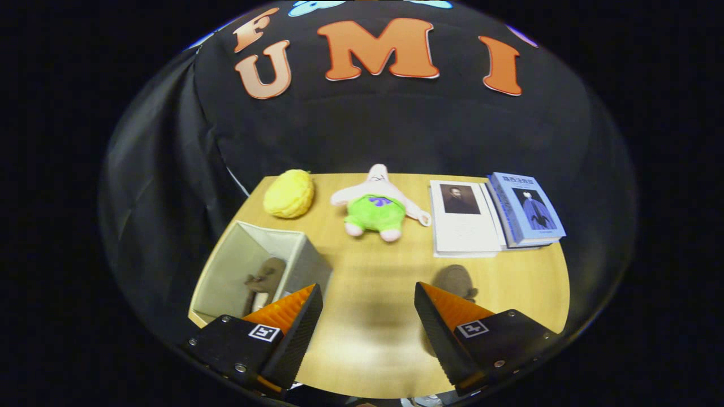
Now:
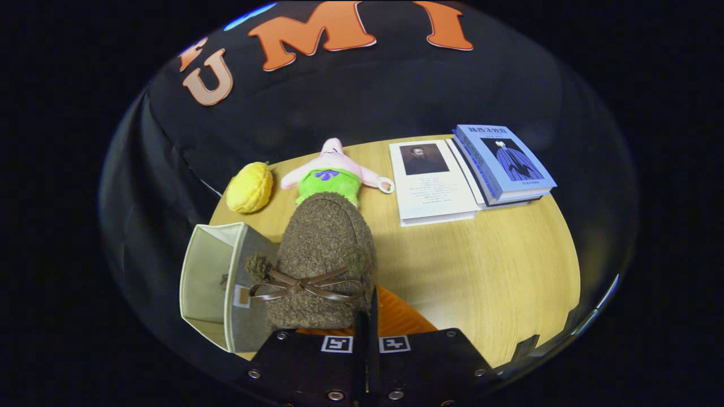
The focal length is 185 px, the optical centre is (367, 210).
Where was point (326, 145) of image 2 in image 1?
[373, 170]
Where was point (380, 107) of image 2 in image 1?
[428, 143]
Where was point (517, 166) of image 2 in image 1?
[537, 216]
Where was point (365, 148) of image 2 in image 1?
[405, 179]
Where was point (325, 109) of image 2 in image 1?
[377, 134]
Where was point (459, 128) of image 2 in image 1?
[495, 175]
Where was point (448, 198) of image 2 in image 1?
[476, 238]
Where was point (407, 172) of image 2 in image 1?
[446, 209]
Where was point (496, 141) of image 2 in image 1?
[524, 192]
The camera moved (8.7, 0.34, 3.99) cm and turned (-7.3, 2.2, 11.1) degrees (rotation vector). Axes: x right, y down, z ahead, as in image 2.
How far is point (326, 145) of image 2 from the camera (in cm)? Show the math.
In image 1: (373, 170)
Lens distortion: too large to triangulate
Depth by eye ≈ 50.2 cm
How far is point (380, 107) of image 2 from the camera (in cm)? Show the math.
In image 1: (428, 143)
Lens distortion: too large to triangulate
Depth by eye ≈ 51.3 cm
